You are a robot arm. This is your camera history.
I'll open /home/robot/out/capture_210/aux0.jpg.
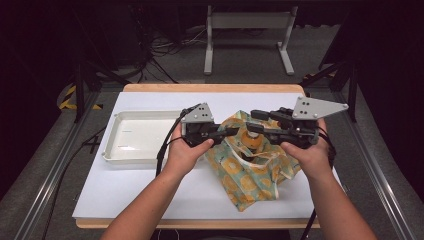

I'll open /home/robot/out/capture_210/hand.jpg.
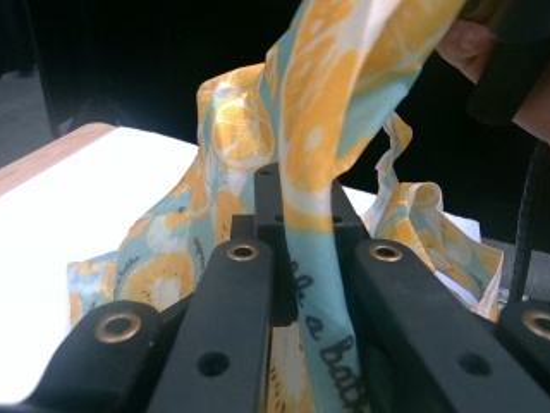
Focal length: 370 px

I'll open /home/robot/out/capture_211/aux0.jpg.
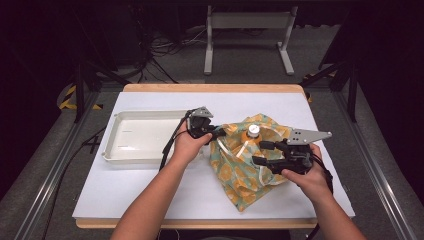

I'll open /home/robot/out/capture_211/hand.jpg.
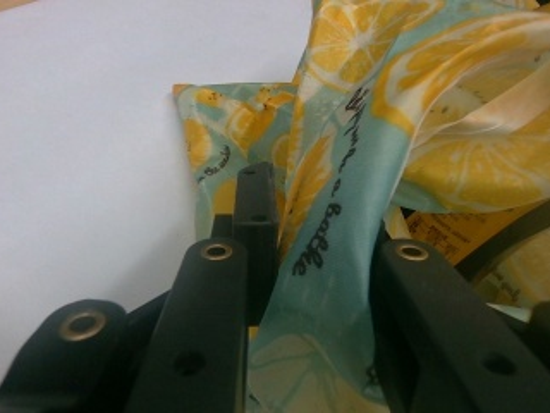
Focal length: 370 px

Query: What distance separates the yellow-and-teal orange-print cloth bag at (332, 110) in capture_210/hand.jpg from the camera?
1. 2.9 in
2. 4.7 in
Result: 1.
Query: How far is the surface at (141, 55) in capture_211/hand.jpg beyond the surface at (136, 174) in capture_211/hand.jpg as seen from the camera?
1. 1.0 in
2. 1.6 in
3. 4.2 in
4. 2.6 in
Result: 4.
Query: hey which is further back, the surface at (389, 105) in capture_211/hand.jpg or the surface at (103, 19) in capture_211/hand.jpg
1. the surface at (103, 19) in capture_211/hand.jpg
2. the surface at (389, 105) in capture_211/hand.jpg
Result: 1.
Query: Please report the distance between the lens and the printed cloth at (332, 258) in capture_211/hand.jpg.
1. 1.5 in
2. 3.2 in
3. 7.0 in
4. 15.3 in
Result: 2.
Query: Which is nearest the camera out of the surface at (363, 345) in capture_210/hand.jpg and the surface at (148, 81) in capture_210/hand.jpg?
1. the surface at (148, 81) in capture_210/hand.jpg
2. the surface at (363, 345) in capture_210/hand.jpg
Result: 2.
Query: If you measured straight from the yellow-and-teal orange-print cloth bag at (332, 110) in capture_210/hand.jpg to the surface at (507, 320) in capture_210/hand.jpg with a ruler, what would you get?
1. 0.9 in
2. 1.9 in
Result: 2.
